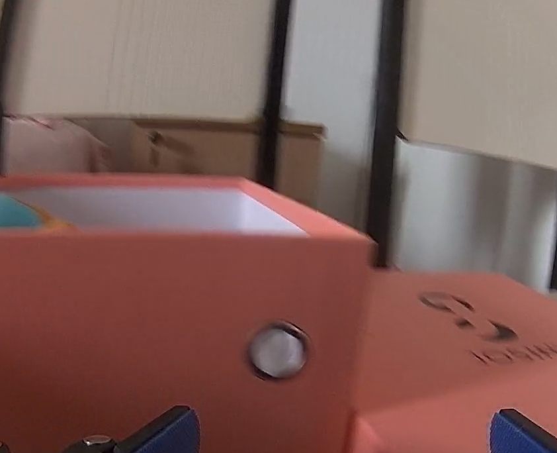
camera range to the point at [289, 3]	533 millimetres.
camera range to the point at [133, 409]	188 millimetres.
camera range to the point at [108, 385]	184 millimetres.
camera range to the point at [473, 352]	306 millimetres.
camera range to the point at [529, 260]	776 millimetres.
